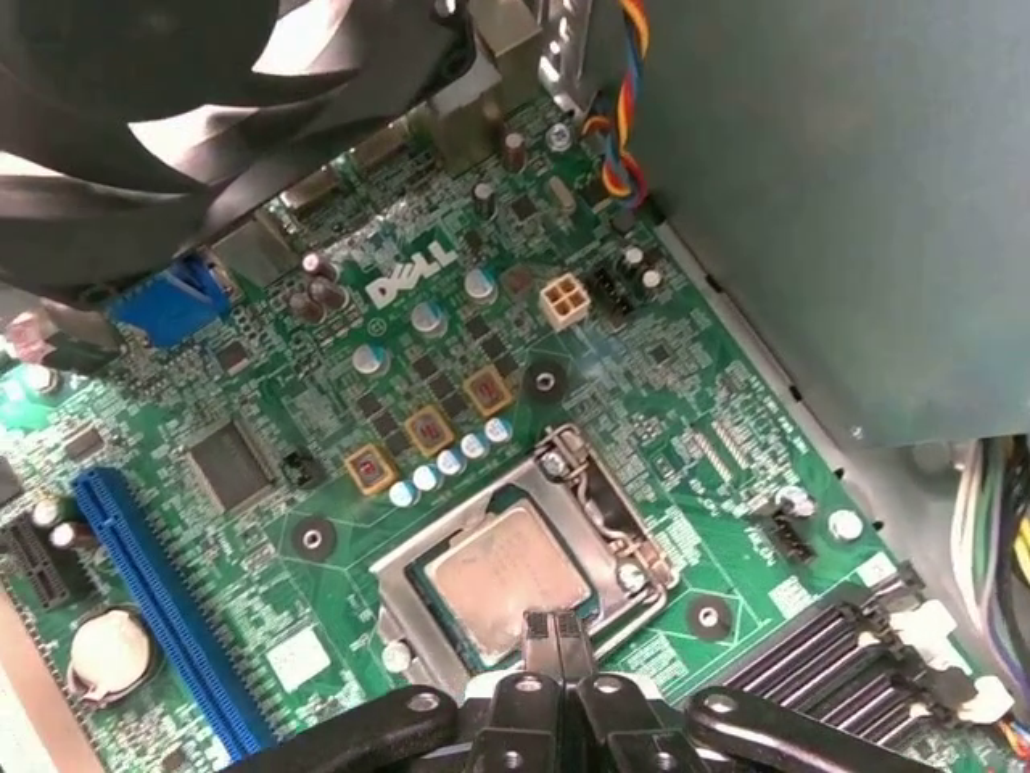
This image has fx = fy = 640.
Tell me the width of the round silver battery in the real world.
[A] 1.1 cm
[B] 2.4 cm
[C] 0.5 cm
B
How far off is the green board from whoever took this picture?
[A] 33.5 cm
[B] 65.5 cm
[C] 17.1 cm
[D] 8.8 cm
C
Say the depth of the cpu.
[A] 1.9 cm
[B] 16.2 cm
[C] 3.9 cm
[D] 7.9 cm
B
